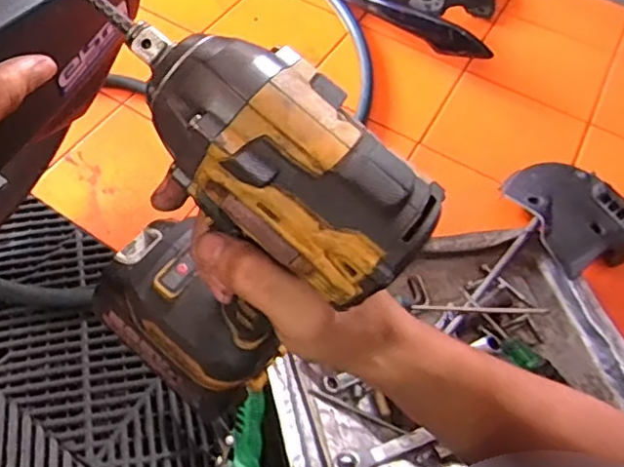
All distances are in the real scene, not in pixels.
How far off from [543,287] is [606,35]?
1.930 ft

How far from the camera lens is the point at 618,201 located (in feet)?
2.67

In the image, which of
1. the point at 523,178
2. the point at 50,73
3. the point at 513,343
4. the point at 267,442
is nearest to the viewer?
the point at 50,73

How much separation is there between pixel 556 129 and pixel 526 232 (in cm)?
28.2

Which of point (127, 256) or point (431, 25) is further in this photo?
point (431, 25)

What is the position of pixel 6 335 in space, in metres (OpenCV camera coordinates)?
(-0.344, 0.116, 0.662)

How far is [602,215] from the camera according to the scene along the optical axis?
0.81 meters

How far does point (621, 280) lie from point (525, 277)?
0.11m

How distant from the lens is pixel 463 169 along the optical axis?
90.0cm

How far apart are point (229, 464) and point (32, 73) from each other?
0.47m

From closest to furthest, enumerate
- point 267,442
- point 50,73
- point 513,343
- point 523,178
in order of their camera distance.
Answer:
point 50,73, point 267,442, point 513,343, point 523,178

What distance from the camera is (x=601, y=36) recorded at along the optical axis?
113.8 cm

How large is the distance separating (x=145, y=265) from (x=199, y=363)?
6.1cm

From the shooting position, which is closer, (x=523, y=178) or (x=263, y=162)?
(x=263, y=162)

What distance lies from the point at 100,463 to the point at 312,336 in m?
0.44

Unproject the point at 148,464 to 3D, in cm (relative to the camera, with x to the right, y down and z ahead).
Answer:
(-16.4, 22.4, 62.3)

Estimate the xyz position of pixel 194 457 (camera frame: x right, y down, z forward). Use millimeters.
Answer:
(-121, 218, 635)

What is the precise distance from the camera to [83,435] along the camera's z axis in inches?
24.39

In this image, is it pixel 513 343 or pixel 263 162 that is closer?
pixel 263 162

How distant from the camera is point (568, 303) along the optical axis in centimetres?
77.8

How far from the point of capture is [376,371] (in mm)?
308

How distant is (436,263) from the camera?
0.79 metres

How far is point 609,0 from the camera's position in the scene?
110.3 cm
